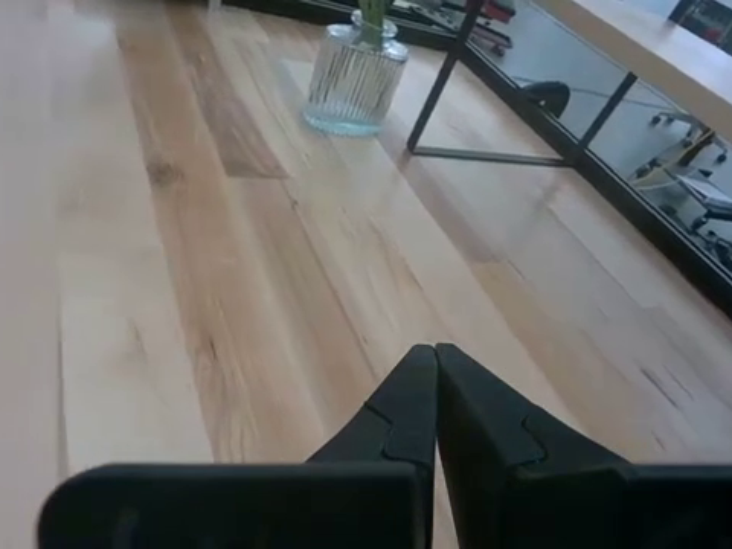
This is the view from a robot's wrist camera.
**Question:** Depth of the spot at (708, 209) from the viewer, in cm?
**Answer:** The camera is 289.9 cm from the spot at (708, 209).

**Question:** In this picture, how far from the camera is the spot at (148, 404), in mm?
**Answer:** Approximately 185 mm.

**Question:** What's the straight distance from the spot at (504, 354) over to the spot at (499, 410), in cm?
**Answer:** Best guess: 20.4 cm.

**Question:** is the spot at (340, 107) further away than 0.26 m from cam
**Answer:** yes

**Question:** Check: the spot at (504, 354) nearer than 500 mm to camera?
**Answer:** yes

